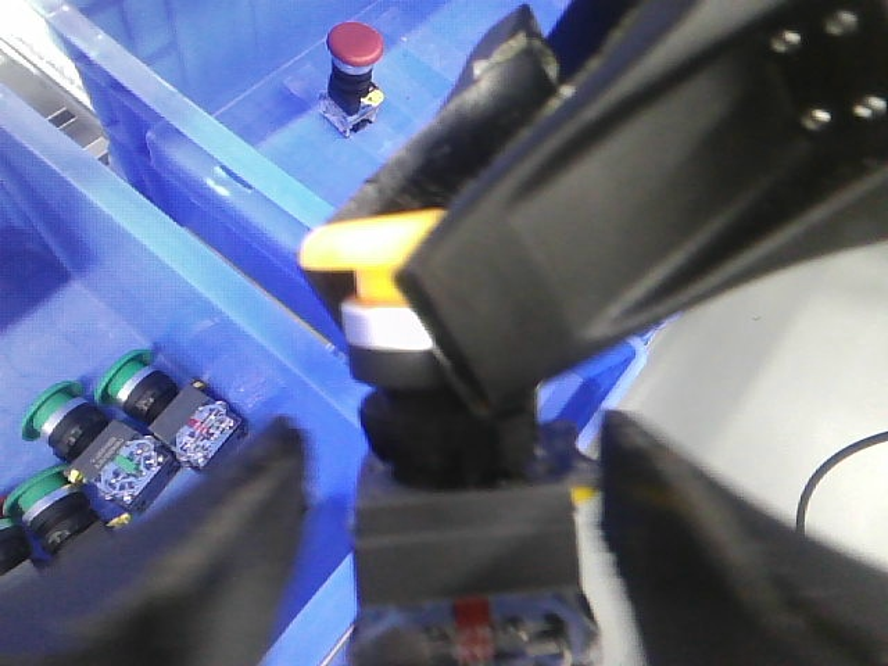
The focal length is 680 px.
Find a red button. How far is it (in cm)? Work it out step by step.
Position in the image: (353, 42)
Endpoints: (328, 44), (382, 44)
Size in pixels = 382 - 328 = 54 px
Real size ≈ 3.7 cm
Distance from the camera = focal length · real size / size in pixels = 680 · 3.7 / 54 = 46.6 cm
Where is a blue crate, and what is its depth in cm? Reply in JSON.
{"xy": [204, 86], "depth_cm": 48.7}
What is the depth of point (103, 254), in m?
0.342
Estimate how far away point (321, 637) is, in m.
0.267
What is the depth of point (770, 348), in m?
1.409
